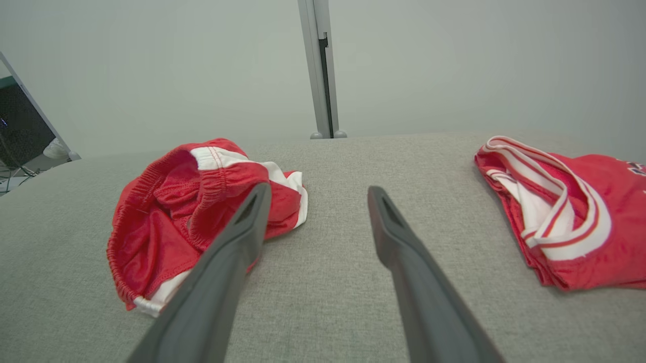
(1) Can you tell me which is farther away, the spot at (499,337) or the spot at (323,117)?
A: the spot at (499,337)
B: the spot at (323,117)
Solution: B
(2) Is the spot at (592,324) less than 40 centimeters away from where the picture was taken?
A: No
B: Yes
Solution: B
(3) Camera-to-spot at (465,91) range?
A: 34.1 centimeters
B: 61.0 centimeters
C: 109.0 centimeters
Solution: B
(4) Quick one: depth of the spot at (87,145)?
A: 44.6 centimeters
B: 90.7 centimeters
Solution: B
